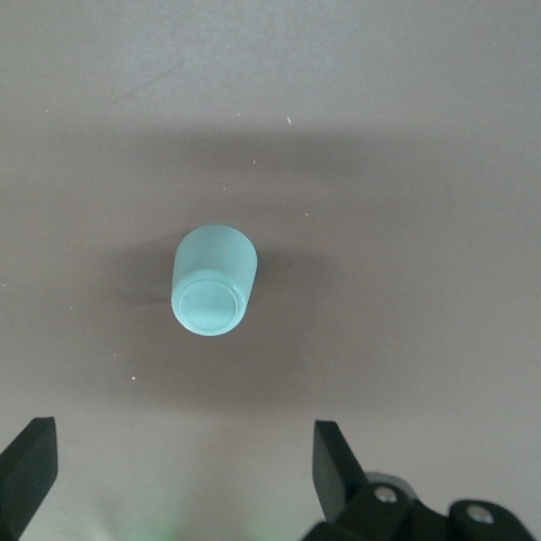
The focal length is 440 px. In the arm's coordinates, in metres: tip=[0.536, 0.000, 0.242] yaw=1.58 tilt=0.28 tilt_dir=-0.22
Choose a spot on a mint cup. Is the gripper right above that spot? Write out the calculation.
Mint cup: at (216, 258)
Where the gripper would land: (216, 261)
Error right in the picture ≈ 0.000 m
Error up in the picture ≈ -0.001 m
Picture right, in the arm's axes = (cos(yaw), sin(yaw)) = (cos(1.58), sin(1.58)) = (-0.009, 1.000)
Picture up, in the arm's axes = (-sin(yaw), cos(yaw)) = (-1.000, -0.009)
Move = error right · picture right + error up · picture up = 0.000 · (-0.009, 1.000) + (-0.001) · (-1.000, -0.009) = (0.001, 0.000) m
Target = tip + move = (0.536, 0.000) + (0.001, 0.000) = (0.537, 0.000) m
Length of the move = √(0.001² + 0.000²) = 0.001 m
Lined up (within 0.02 m)? 0.001 < 0.02, so yes
